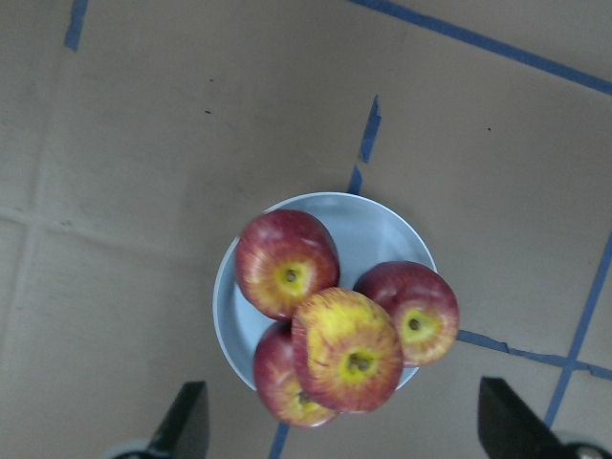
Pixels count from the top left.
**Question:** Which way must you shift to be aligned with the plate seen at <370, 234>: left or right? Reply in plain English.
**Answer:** To line up with the plate seen at <370, 234>, the gripper must shift right.

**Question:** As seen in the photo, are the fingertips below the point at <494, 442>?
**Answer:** No.

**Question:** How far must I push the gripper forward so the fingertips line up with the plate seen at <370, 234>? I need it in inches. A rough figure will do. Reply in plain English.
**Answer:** For the fingertips to be even with the plate seen at <370, 234>, the arm must advance 8 inches.

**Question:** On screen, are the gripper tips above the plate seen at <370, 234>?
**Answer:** No.

